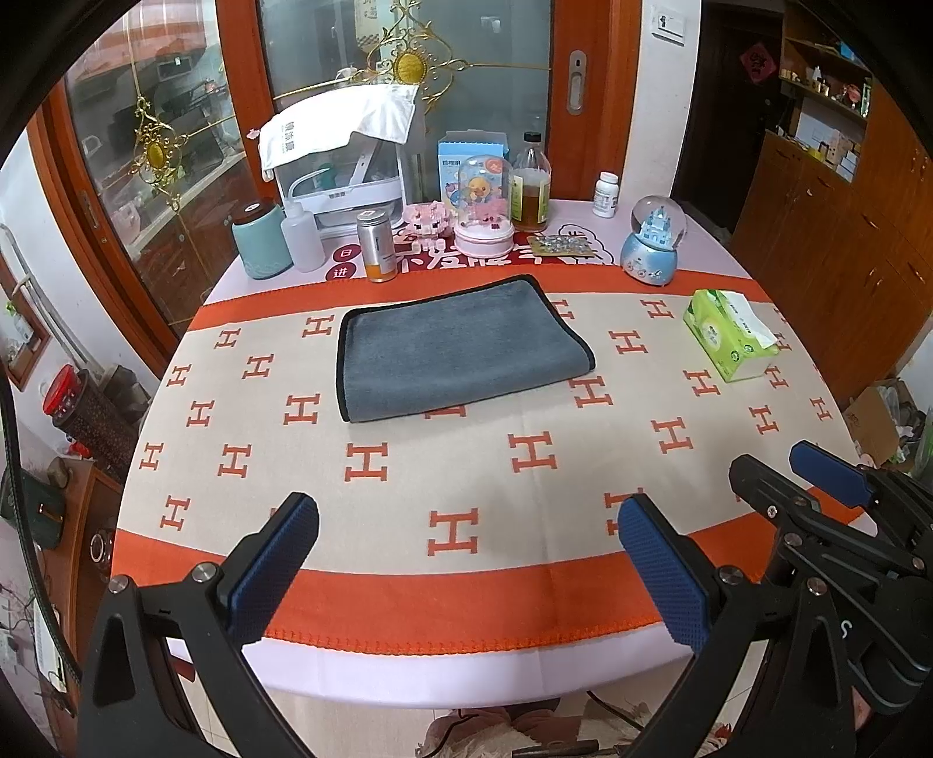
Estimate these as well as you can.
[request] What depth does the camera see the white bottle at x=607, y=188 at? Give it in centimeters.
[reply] 64 cm.
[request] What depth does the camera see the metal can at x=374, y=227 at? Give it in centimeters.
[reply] 48 cm.
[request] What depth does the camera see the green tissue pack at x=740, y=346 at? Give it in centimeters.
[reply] 38 cm.
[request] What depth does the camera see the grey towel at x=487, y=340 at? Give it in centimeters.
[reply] 45 cm.
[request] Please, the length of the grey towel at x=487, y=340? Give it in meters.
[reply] 0.30 m.
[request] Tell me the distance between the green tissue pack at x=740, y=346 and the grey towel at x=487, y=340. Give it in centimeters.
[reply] 35 cm.
